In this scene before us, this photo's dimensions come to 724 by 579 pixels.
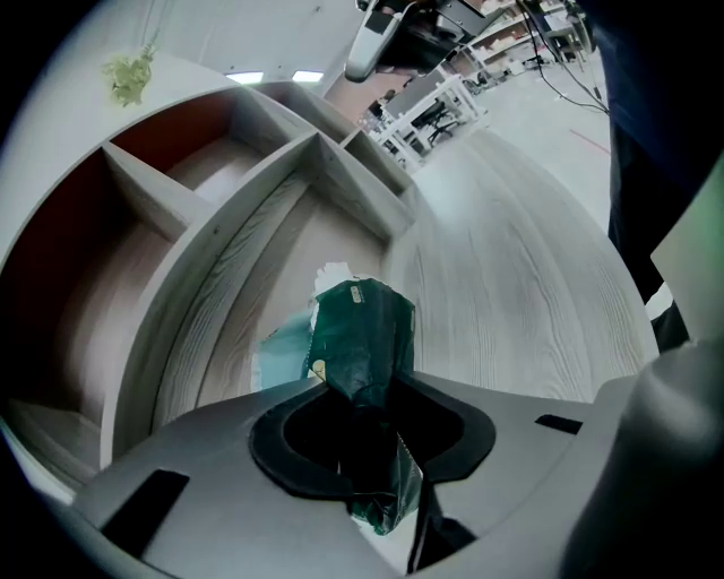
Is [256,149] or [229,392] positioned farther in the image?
[256,149]

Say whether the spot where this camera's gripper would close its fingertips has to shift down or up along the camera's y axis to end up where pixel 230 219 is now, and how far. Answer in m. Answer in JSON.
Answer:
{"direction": "up", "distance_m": 0.143}

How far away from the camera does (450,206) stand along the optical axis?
1.186 ft

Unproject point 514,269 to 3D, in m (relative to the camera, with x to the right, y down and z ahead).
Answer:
(0.215, -0.027, 0.200)

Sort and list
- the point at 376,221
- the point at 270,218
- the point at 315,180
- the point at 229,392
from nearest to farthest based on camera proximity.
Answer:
the point at 229,392, the point at 270,218, the point at 315,180, the point at 376,221

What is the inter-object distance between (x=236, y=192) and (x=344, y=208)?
1.100 feet

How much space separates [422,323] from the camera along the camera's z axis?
0.942 feet

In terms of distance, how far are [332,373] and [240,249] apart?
26.4 cm

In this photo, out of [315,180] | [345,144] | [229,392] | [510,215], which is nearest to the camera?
[229,392]

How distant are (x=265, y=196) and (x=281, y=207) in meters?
0.04

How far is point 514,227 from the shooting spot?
219mm

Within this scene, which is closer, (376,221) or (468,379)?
(468,379)

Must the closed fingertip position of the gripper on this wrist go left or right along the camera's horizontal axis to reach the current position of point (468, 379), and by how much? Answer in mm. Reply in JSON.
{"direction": "right", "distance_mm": 128}

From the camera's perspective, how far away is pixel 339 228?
0.43m

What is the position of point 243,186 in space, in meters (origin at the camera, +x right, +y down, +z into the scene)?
(-0.141, -0.120, 0.157)

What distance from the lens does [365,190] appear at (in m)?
0.40

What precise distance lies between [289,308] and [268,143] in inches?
15.62

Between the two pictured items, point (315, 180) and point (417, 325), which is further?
point (315, 180)

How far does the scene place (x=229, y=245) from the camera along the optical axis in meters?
0.23

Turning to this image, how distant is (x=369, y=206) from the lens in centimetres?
43.6

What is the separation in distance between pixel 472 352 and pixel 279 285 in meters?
0.32

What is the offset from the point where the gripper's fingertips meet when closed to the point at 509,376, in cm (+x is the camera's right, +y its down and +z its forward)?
(16.2, 5.0, 4.2)

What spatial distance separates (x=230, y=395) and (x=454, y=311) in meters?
0.36

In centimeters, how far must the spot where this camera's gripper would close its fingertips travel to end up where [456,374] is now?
16.4

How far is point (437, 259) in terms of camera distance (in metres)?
0.33

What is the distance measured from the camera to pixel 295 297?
0.983 ft

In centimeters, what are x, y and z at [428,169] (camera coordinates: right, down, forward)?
(23.4, -44.2, 53.6)
